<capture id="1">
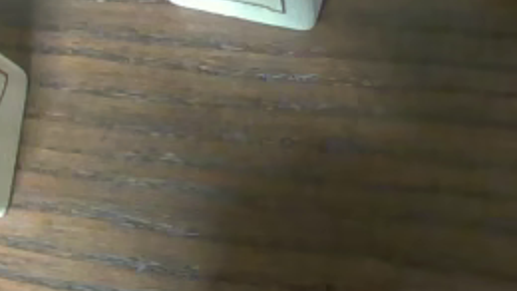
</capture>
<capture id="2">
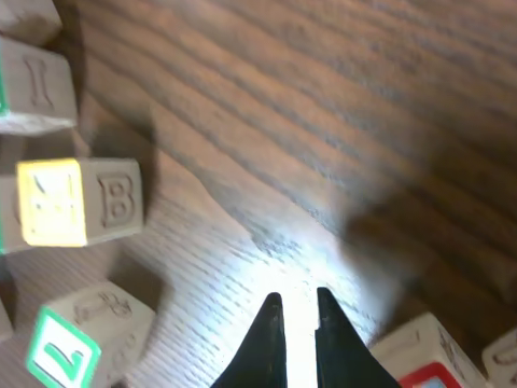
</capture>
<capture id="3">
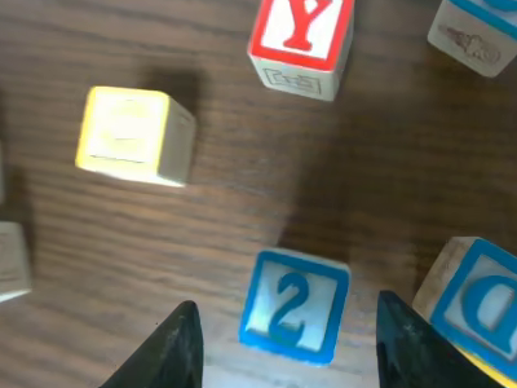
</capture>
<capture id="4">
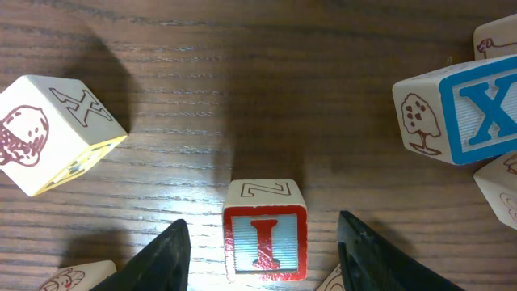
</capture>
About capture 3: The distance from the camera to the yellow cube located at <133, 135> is 0.144 meters.
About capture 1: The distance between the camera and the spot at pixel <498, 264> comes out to 0.111 meters.
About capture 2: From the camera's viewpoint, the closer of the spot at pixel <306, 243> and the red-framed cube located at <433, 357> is the red-framed cube located at <433, 357>.
